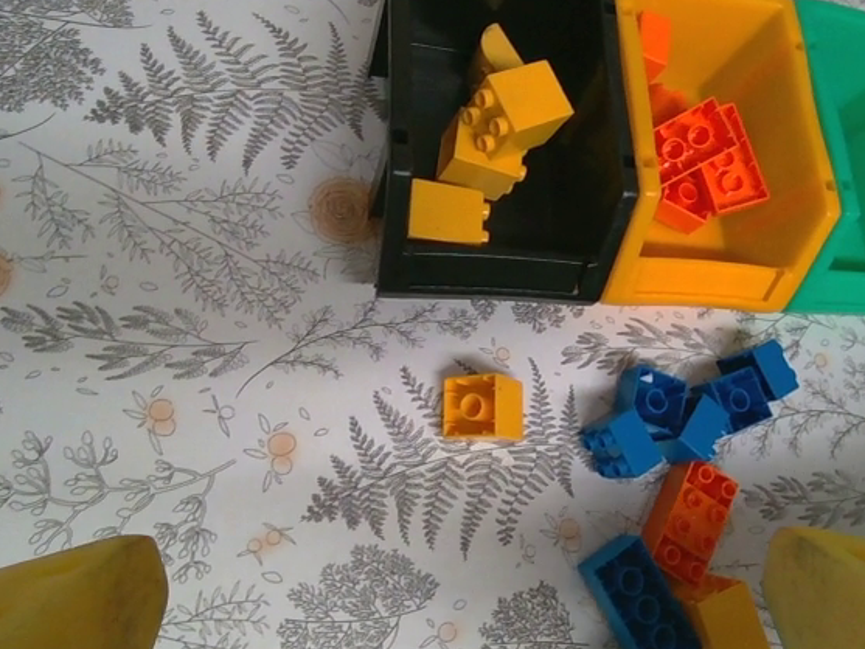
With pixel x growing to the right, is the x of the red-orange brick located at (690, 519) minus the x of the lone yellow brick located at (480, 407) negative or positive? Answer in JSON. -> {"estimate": "positive"}
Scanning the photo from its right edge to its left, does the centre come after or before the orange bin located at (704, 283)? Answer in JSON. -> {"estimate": "after"}
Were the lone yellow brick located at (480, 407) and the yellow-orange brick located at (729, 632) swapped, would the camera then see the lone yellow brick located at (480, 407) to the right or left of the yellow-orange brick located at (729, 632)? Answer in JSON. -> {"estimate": "right"}
